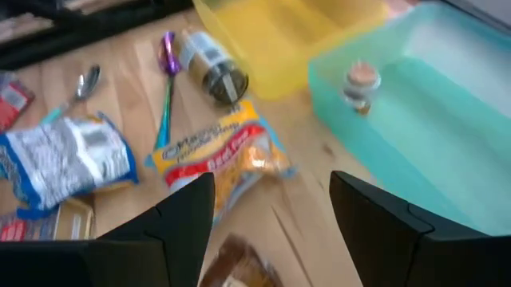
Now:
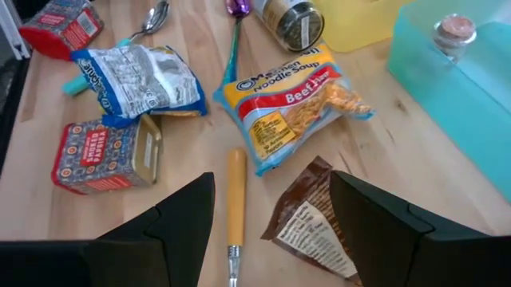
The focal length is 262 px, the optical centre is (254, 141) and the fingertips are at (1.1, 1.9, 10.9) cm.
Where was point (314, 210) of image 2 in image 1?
[238, 285]
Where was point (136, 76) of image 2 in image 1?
[58, 157]
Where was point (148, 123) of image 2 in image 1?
[74, 204]
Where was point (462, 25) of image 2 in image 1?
[365, 72]
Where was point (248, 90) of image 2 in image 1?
[172, 159]
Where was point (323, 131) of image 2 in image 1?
[255, 189]
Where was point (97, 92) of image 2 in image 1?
[11, 182]
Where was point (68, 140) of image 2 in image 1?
out of view
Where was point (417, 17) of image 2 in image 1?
[326, 68]
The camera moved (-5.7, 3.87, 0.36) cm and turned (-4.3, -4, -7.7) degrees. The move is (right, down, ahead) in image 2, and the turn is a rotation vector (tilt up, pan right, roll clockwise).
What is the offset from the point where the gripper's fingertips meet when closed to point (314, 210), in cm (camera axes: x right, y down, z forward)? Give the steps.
Match in image 1: (238, 285)
Lens distortion: small
Corrected for the turn = (238, 285) rotated by (4.3, 4, 7.7) degrees = (239, 258)
Parallax in x = 239 - 314 = -75 px
Pixels from centre = 239 - 254 = -15 px
Depth = (focal length * move right - pixels from centre * move ahead) / parallax = (262 * (-5.7) - (-15) * 0.36) / (-75) = (-1493.4 - (-5.4)) / (-75) = -1488 / (-75) = 19.8 cm
Right of the camera = (x - centre x) * depth / focal length = (314 - 254) * 19.8 / 262 = 4.5 cm
Down from the camera = (y - centre y) * depth / focal length = (210 - 141) * 19.8 / 262 = 5.2 cm
Offset = (right, down, depth) - fingertips = (4.5, 5.2, 19.8) - (1.1, 1.9, 10.9) = (3.4, 3.3, 8.9) cm
Between the fingers? no
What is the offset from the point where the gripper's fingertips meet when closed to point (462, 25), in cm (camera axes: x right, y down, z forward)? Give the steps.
Match in image 1: (365, 72)
Lens distortion: small
Corrected for the turn = (365, 72) rotated by (4.3, 4, 7.7) degrees = (400, 66)
Parallax in x = 400 - 462 = -62 px
Pixels from centre = 400 - 254 = 146 px
Depth = (focal length * move right - pixels from centre * move ahead) / parallax = (262 * (-5.7) - 146 * 0.36) / (-62) = (-1493.4 - 52.56) / (-62) = -1545.96 / (-62) = 24.9 cm
Right of the camera ≈ 20.2 cm
Down from the camera ≈ -11.2 cm
Offset = (right, down, depth) - fingertips = (20.2, -11.2, 24.9) - (1.1, 1.9, 10.9) = (19.1, -13.1, 14.0) cm
Between the fingers? no
